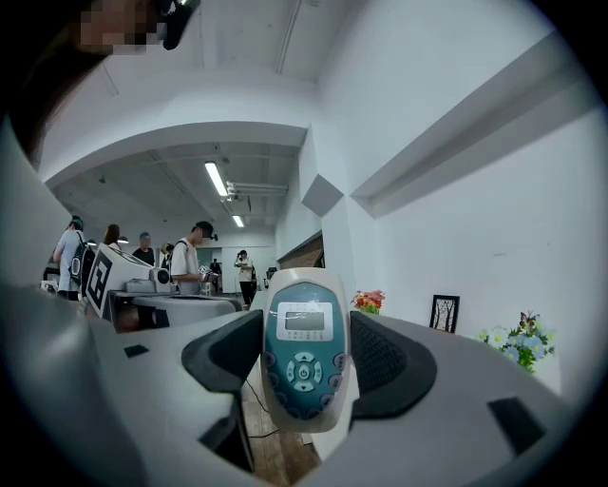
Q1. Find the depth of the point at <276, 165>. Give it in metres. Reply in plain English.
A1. Along the camera's viewing axis, the point at <276, 165> is 2.70 m out.

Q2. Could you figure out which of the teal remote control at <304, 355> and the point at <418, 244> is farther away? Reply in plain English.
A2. Of the teal remote control at <304, 355> and the point at <418, 244>, the one with the larger depth is the point at <418, 244>.

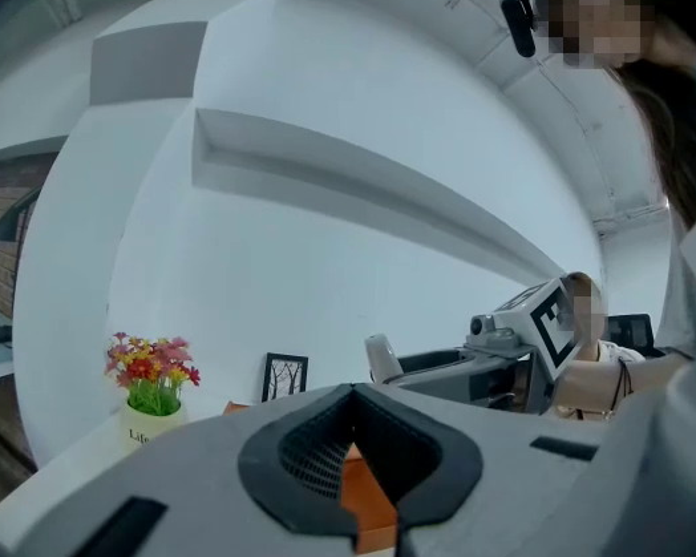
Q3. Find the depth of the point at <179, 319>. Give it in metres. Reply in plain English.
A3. Along the camera's viewing axis, the point at <179, 319> is 0.43 m out.

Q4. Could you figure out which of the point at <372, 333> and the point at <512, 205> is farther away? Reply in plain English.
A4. Of the point at <372, 333> and the point at <512, 205>, the one with the larger depth is the point at <512, 205>.

